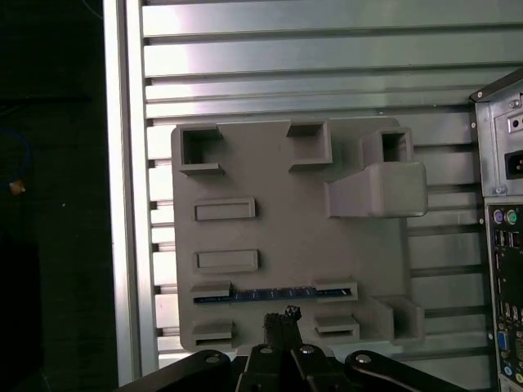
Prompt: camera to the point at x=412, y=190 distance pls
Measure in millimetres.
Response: 164

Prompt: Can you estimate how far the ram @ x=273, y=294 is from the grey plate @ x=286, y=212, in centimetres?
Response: 7.5

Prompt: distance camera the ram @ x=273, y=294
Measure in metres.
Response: 0.280

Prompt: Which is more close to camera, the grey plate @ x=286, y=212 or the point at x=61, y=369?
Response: grey plate @ x=286, y=212

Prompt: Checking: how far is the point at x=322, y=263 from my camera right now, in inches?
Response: 11.8

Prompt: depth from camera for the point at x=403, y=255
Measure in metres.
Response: 0.305

